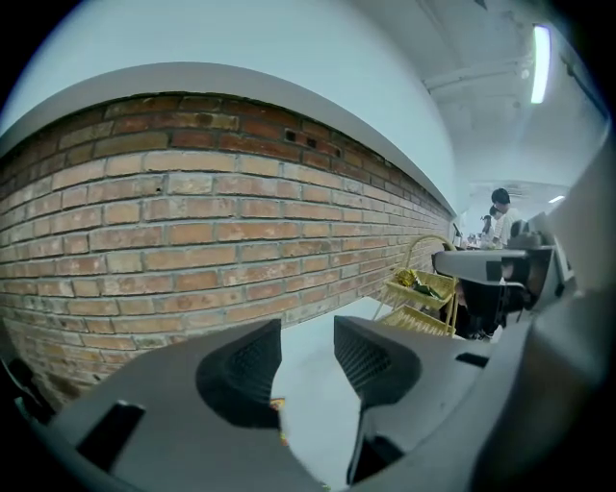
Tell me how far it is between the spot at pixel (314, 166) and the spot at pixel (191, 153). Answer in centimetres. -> 35.2 centimetres.
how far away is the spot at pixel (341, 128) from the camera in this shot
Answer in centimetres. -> 39.6 centimetres.
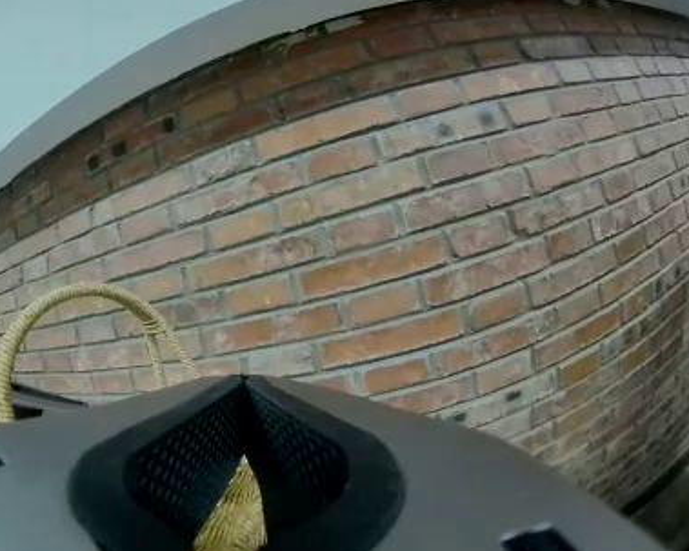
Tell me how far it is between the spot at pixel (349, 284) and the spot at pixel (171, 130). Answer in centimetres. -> 41.6 centimetres.
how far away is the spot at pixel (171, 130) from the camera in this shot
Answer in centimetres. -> 38.2 centimetres.
